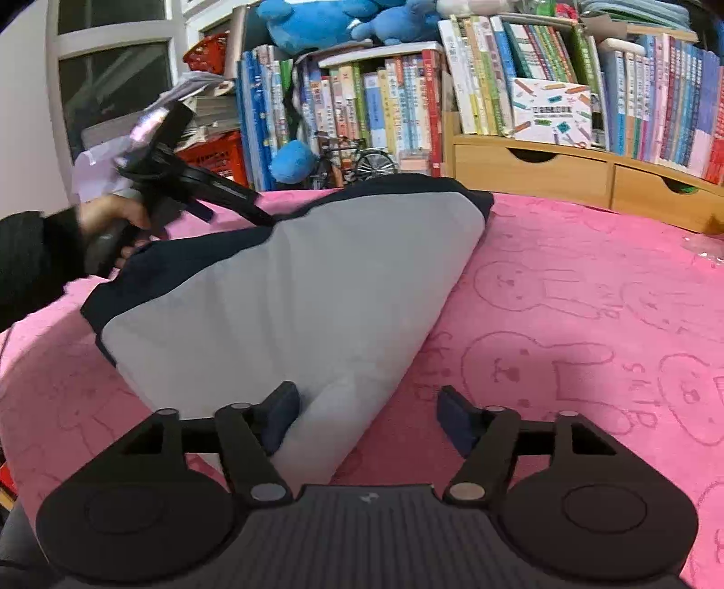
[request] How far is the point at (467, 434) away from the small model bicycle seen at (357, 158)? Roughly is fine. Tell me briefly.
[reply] About 530 mm, straight-line.
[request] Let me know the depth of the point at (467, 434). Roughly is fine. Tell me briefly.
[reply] 97 mm.
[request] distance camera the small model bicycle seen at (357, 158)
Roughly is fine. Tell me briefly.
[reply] Close to 533 mm.
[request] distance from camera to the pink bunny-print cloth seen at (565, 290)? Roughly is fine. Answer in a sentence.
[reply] Its depth is about 241 mm.
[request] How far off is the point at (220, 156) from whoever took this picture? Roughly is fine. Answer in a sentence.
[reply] I'd estimate 559 mm.
